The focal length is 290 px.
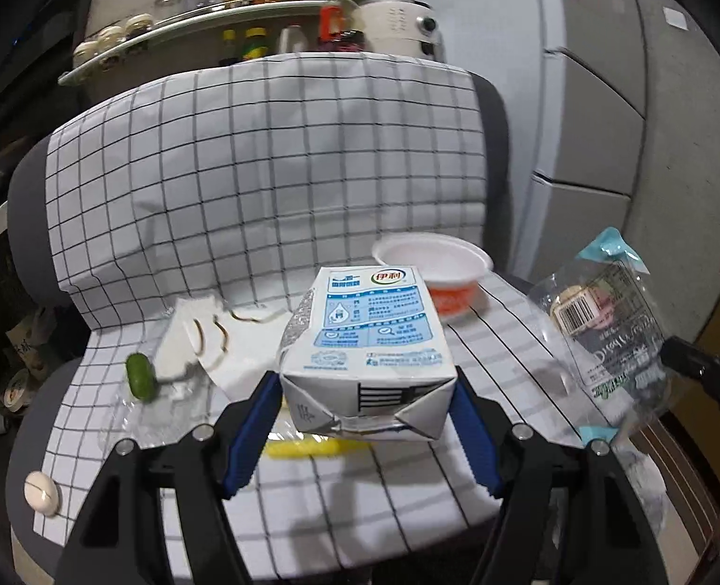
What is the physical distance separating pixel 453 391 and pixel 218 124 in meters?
0.368

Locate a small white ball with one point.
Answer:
(40, 493)

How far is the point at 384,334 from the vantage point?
0.121 m

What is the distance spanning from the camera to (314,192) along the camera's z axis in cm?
36.2

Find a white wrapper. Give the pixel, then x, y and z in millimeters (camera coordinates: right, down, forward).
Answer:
(198, 335), at (-169, 43, 268)

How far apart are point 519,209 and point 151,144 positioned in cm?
65.8

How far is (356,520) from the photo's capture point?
0.156 meters

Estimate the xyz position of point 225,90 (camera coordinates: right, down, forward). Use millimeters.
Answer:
(-169, -257, 272)

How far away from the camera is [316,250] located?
401 millimetres

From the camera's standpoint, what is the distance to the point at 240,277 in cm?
37.7

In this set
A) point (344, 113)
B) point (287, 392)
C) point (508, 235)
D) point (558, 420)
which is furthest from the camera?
point (508, 235)

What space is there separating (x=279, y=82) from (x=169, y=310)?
0.350 m

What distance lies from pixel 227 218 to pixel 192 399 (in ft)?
0.721

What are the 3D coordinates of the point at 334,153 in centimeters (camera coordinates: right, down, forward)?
(-3.4, -18.2, 34.8)

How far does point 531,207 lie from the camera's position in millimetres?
497

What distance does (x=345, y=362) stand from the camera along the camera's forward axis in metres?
0.106

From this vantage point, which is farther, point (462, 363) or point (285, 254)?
point (285, 254)

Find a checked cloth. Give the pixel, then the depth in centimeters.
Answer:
[269, 174], 33.0 centimeters

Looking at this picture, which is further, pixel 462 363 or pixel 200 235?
pixel 200 235

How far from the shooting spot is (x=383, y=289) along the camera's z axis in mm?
155
